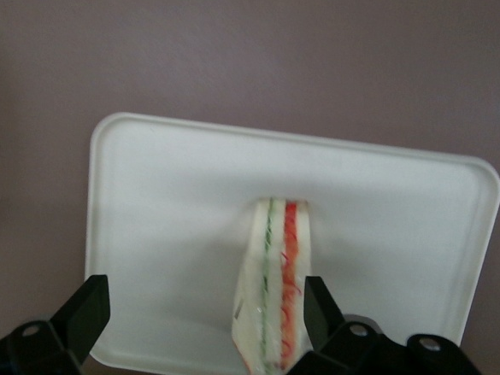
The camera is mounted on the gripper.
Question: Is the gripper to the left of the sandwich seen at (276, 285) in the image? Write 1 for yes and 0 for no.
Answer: 1

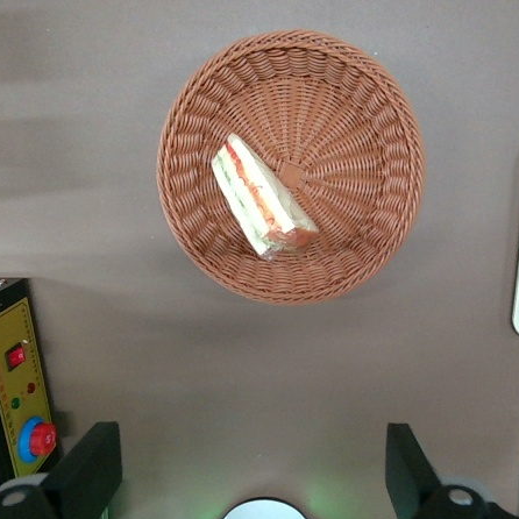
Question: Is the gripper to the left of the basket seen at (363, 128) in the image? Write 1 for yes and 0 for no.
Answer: 1

